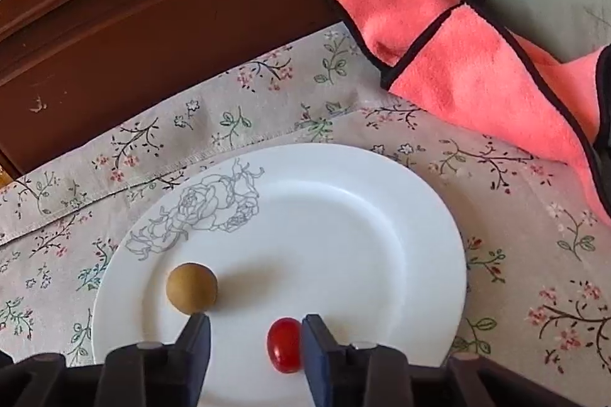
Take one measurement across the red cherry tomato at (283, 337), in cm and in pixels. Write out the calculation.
Actual size: about 2.5 cm
Endpoints: (283, 318), (284, 373)
Apparent size = sqrt((284 - 283)^2 + (373 - 318)^2) = 55 px
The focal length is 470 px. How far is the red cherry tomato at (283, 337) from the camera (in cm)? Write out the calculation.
Distance from the camera = focal length * actual size / apparent size = 470 * 2.5 / 55 = 21.4 cm
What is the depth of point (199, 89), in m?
0.34
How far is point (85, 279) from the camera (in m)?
0.30
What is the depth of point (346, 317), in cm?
22.0
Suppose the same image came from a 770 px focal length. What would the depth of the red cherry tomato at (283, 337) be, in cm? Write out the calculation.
Distance from the camera = focal length * actual size / apparent size = 770 * 2.5 / 55 = 35.0 cm
